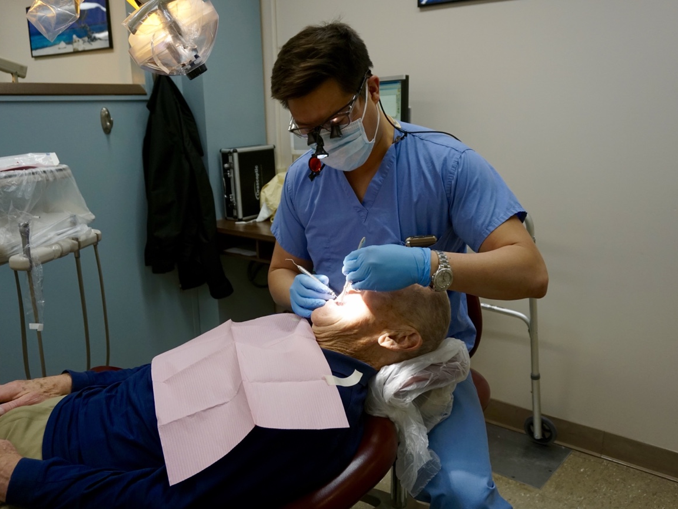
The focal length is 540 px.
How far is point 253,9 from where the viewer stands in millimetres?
2598

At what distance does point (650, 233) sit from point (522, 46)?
0.81m

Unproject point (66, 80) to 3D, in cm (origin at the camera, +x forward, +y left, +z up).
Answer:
(325, 163, 104)

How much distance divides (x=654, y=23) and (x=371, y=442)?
160 cm

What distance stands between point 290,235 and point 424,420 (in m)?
0.64

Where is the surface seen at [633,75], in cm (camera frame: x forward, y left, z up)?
(177, -98, 60)

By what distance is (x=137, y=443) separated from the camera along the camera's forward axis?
111 centimetres

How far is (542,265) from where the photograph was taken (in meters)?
1.21

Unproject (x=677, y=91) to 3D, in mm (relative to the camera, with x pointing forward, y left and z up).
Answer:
(1707, -1093, 525)

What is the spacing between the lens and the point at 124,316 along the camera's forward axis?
2.42 metres

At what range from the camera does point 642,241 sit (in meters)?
1.86

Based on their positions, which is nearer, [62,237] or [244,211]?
[62,237]

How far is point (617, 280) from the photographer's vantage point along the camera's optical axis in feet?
6.35

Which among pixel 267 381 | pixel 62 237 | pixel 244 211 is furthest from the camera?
pixel 244 211

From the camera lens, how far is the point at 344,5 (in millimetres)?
2379

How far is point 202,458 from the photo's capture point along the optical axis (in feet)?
3.21

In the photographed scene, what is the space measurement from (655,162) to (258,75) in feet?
5.96

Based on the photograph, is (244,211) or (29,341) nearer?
(29,341)

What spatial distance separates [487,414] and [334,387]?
5.04ft

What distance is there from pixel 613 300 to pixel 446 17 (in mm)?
1258

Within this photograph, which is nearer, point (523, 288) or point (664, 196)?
point (523, 288)

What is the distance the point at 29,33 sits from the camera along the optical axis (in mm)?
3326

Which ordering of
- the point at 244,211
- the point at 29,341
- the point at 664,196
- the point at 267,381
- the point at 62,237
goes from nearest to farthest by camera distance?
the point at 267,381 → the point at 62,237 → the point at 664,196 → the point at 29,341 → the point at 244,211
